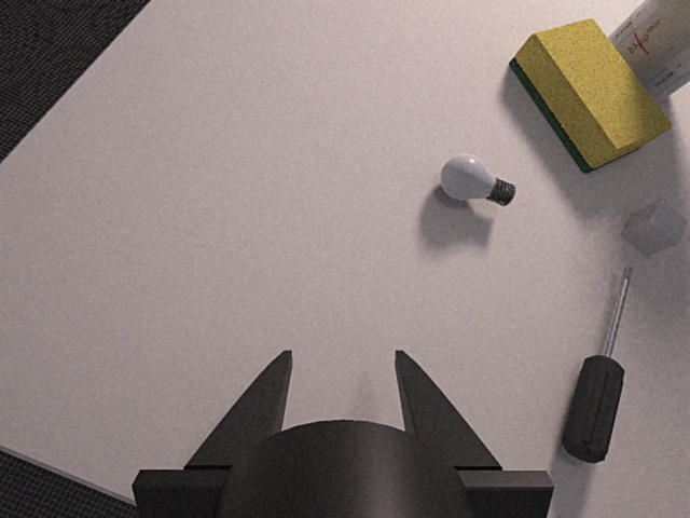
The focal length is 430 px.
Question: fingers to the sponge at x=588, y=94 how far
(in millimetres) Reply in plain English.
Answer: It's 235 mm.

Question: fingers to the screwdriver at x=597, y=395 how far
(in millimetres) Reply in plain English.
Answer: It's 134 mm.

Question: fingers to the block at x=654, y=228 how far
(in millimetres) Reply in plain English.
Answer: It's 214 mm.

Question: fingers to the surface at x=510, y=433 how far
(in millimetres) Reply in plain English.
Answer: It's 103 mm.

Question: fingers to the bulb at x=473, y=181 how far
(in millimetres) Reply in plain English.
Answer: It's 122 mm.

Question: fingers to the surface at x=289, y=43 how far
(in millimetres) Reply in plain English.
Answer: It's 196 mm.

